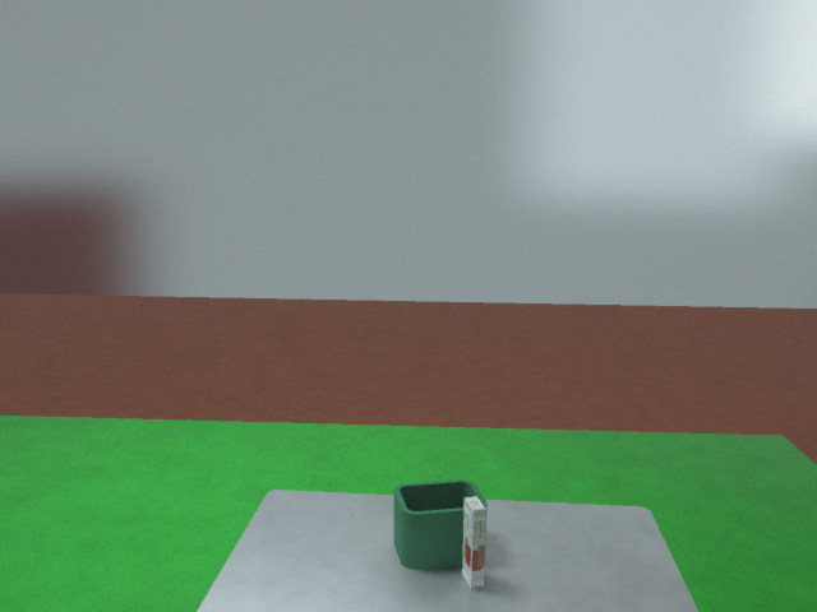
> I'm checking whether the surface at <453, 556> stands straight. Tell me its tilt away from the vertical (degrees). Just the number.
0
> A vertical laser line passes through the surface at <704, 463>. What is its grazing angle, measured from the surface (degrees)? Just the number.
90
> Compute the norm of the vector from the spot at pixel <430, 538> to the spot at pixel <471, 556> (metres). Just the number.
0.06
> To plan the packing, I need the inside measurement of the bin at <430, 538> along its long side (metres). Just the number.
0.09
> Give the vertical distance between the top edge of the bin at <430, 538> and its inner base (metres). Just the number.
0.06
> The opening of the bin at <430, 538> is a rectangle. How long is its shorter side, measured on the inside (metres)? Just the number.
0.07
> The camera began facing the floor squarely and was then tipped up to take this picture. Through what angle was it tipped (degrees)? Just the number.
78
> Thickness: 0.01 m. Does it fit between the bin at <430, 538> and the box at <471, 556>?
yes
